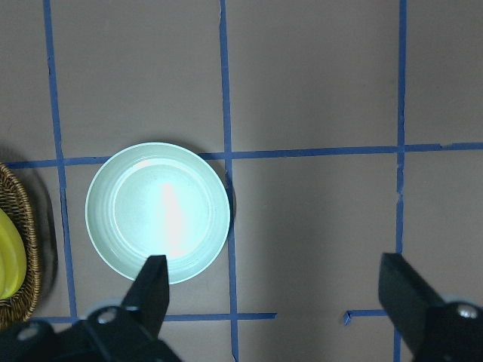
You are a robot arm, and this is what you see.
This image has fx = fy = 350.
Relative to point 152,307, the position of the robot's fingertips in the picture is higher.
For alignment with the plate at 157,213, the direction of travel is left.
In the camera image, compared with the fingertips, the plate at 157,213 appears higher.
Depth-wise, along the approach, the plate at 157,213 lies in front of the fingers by 32.8 cm.
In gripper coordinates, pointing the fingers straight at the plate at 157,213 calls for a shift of 14.6 cm to the left and 7.8 cm down.
